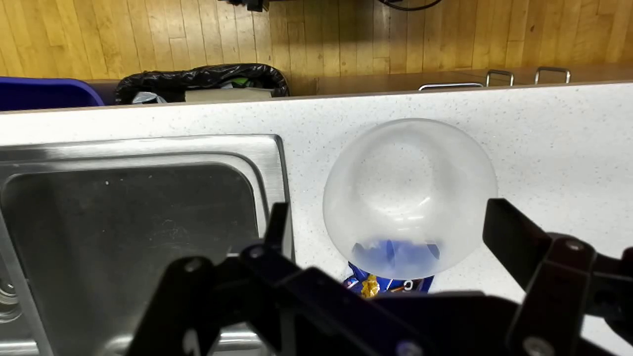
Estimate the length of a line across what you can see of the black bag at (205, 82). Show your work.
True span ≈ 37.0 cm
Opposite edges: (116, 87), (285, 78)
Span in the image = √((285 - 116)² + (87 - 78)²) = 169 px
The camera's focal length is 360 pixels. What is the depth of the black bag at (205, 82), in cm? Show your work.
Distance = focal length · true span / span in the image = 360 · 37.0 / 169 = 78.8 cm
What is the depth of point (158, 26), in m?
1.204
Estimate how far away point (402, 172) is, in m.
0.493
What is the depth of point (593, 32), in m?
1.269
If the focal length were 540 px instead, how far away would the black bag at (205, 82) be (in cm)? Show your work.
Distance = focal length · true span / span in the image = 540 · 37.0 / 169 = 118.2 cm
